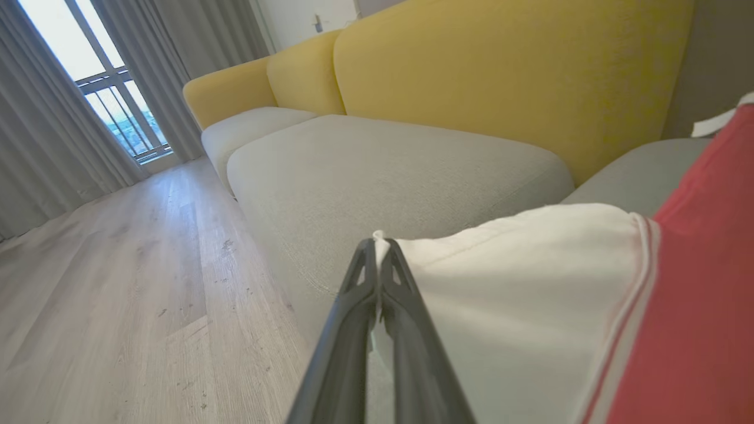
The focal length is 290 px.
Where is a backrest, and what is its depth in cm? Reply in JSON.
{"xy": [543, 72], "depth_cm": 55.9}
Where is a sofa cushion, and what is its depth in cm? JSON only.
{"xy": [341, 177], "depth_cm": 61.8}
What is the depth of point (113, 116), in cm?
257.4
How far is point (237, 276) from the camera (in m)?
1.050
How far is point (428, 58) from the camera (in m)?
0.796
